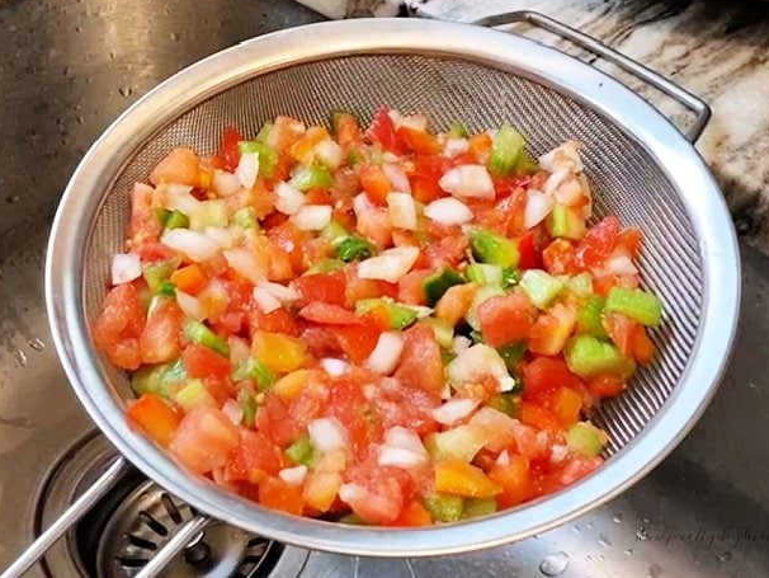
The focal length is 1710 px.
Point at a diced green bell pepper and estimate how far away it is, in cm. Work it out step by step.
Pixel: (597, 358)
Edges: (565, 351), (635, 369)
Apparent span = sqrt((635 - 565)^2 + (369 - 351)^2) = 72 px
Actual span: about 2.3 cm
Depth = focal length * actual span / apparent span = 1710 * 2.3 / 72 = 54.6 cm
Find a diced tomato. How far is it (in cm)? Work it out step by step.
Pixel: (421, 360)
Edges: (415, 324), (427, 391)
Apparent span = sqrt((427 - 415)^2 + (391 - 324)^2) = 68 px
Actual span: about 2.2 cm
Depth = focal length * actual span / apparent span = 1710 * 2.2 / 68 = 55.3 cm
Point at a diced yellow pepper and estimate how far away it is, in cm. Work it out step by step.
Pixel: (463, 479)
Edges: (435, 470), (503, 490)
Apparent span = sqrt((503 - 435)^2 + (490 - 470)^2) = 71 px
Actual span: about 2.2 cm
Depth = focal length * actual span / apparent span = 1710 * 2.2 / 71 = 53.0 cm
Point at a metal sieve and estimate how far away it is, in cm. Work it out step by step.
Pixel: (447, 94)
Edges: (61, 206), (736, 247)
Apparent span = sqrt((736 - 61)^2 + (247 - 206)^2) = 676 px
Actual span: about 23.2 cm
Depth = focal length * actual span / apparent span = 1710 * 23.2 / 676 = 58.7 cm
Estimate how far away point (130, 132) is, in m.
0.599
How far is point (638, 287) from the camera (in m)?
0.583
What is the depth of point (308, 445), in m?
0.540
